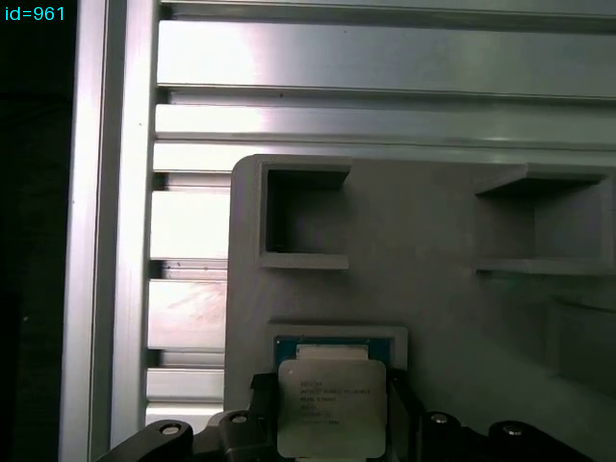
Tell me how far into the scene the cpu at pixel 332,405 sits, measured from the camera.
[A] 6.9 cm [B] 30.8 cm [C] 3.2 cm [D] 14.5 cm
[D] 14.5 cm
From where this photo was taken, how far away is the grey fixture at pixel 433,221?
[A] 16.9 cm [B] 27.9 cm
[A] 16.9 cm
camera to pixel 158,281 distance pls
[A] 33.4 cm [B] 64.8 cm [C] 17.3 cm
[C] 17.3 cm
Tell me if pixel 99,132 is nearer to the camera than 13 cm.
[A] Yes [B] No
[B] No
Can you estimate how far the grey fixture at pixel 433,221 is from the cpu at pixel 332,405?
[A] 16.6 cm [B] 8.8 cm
[B] 8.8 cm
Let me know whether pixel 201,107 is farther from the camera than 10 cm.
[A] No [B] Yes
[B] Yes
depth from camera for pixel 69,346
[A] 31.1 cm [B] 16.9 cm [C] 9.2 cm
[B] 16.9 cm
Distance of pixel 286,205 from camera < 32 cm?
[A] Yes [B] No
[A] Yes
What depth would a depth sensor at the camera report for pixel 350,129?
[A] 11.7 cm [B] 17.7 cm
[B] 17.7 cm
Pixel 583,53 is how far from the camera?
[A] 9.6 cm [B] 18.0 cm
[B] 18.0 cm
